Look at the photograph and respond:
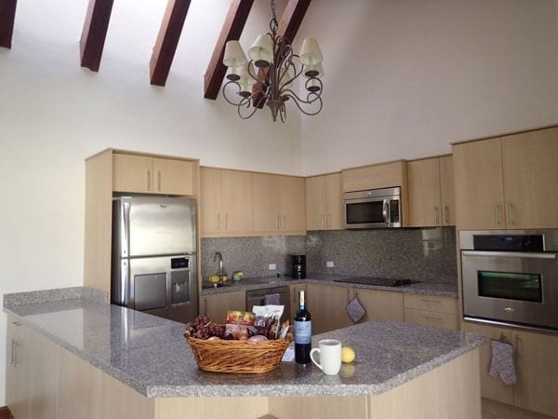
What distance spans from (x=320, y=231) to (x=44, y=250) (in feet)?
10.3

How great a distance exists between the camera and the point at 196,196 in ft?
12.3

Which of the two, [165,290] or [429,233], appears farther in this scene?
[429,233]

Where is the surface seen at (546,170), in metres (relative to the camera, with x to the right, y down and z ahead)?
(1.91, -0.28, 2.87)

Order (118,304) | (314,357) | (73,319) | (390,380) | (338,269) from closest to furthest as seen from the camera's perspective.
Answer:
(390,380), (314,357), (73,319), (118,304), (338,269)

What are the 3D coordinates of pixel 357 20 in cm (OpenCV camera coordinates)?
(96, -230, 489)

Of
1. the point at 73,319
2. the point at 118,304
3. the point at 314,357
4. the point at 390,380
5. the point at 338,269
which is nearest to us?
the point at 390,380

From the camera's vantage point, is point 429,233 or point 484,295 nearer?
point 484,295

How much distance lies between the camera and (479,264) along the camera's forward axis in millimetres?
3191

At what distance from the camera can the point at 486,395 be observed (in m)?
3.08

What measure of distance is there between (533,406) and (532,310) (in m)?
0.67

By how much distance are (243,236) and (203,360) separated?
3007 millimetres

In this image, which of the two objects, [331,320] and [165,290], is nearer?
[165,290]

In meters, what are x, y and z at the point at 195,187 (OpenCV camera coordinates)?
(-0.78, -0.20, 3.76)

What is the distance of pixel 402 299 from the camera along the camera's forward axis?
3711 mm

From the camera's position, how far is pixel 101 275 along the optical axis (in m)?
3.21

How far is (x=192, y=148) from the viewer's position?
174 inches

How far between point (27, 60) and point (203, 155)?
1806mm

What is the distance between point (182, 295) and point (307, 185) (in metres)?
2.22

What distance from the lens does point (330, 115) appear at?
16.9 ft

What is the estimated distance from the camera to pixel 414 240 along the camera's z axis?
13.9 ft

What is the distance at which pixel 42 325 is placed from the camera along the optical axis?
7.61ft

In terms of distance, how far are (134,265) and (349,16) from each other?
12.9ft
